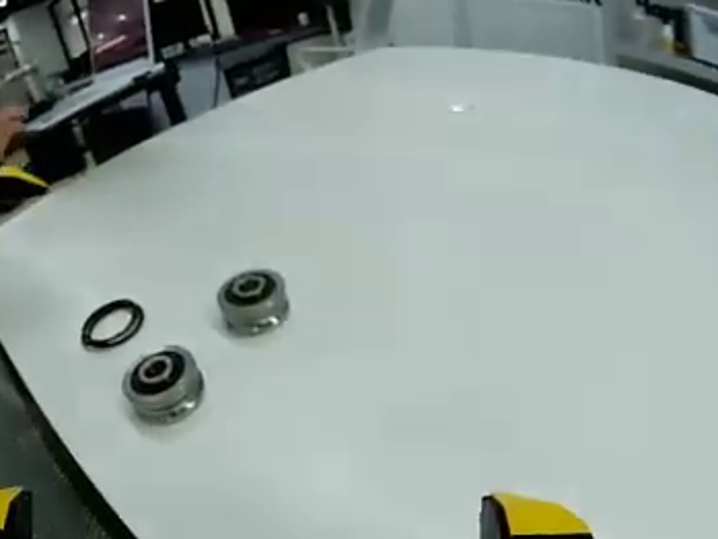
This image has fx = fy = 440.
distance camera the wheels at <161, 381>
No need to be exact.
19 cm
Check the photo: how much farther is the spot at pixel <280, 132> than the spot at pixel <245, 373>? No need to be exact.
34 cm
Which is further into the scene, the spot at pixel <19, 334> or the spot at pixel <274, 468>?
The spot at pixel <19, 334>
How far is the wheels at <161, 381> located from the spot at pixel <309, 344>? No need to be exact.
8 cm
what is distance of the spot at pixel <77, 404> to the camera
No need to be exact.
20 cm
